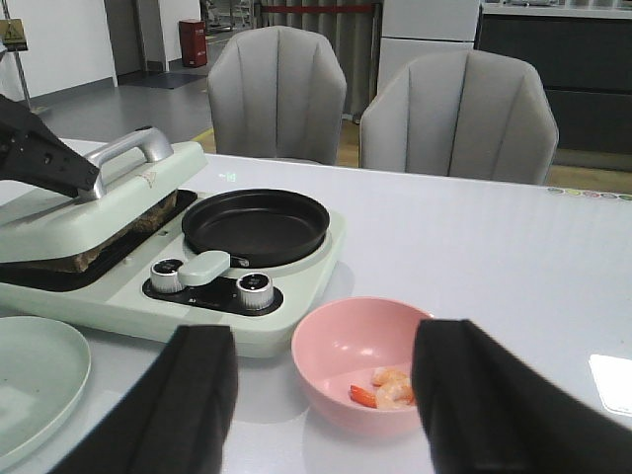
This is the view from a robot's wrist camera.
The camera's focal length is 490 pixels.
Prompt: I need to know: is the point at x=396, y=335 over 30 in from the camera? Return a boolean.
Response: false

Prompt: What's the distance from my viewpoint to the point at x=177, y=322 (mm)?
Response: roughly 418 mm

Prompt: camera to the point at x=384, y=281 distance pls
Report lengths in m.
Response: roughly 0.577 m

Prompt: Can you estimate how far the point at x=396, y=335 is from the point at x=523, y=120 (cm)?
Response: roughly 91.7 cm

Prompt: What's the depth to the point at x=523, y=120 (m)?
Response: roughly 1.167 m

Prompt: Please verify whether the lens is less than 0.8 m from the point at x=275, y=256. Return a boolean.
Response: true

